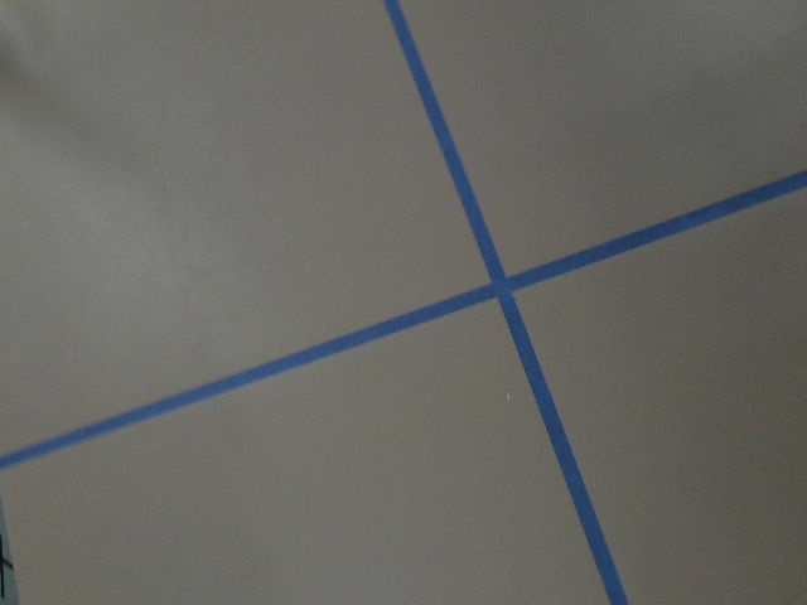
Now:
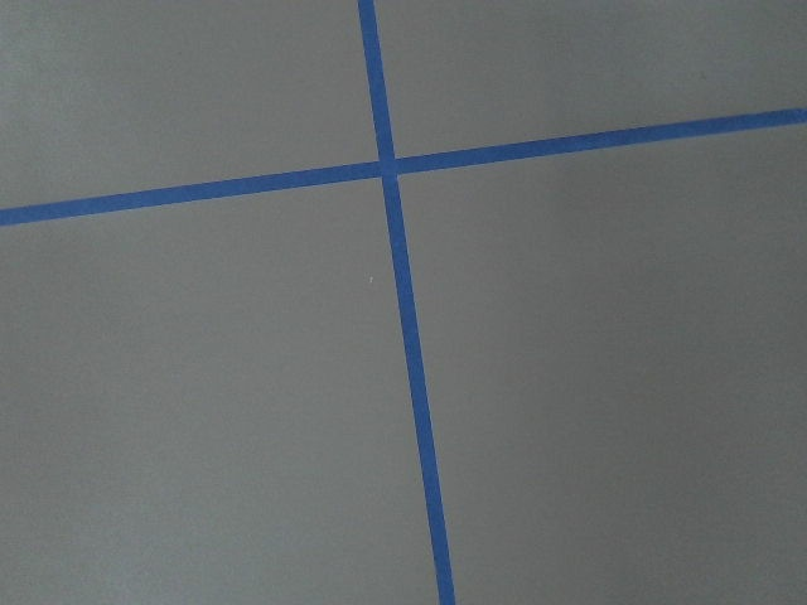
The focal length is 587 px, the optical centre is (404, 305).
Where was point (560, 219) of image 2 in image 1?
[688, 299]
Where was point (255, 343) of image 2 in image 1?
[409, 478]
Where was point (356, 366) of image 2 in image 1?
[510, 486]
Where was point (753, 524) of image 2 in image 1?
out of view
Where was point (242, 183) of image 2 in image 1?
[372, 329]
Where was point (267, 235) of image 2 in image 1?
[402, 372]
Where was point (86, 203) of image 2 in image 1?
[245, 375]
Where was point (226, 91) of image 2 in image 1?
[345, 253]
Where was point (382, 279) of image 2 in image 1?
[519, 393]
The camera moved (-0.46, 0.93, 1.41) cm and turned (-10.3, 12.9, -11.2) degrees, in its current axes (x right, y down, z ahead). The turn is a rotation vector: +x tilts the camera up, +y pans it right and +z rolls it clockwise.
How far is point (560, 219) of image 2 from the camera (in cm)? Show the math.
In image 1: (688, 299)
Lens distortion: small
Without the rotation = (688, 299) rotated by (10.3, -12.9, 11.2) degrees = (547, 237)
Parallax in y = 237 - 219 = 18 px
Pixels from centre = 237 - 305 = -68 px
Depth = (focal length * move down - pixels from centre * move ahead) / parallax = (587 * 0.93 - (-68) * 1.41) / 18 = (545.91 - (-95.88)) / 18 = 641.79 / 18 = 35.7 cm
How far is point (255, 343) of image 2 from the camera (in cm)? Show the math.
In image 1: (409, 478)
Lens distortion: small
Without the rotation = (409, 478) rotated by (10.3, -12.9, 11.2) degrees = (254, 356)
Parallax in y = 356 - 343 = 13 px
Pixels from centre = 356 - 305 = 51 px
Depth = (focal length * move down - pixels from centre * move ahead) / parallax = (587 * 0.93 - 51 * 1.41) / 13 = (545.91 - 71.91) / 13 = 474 / 13 = 36.5 cm
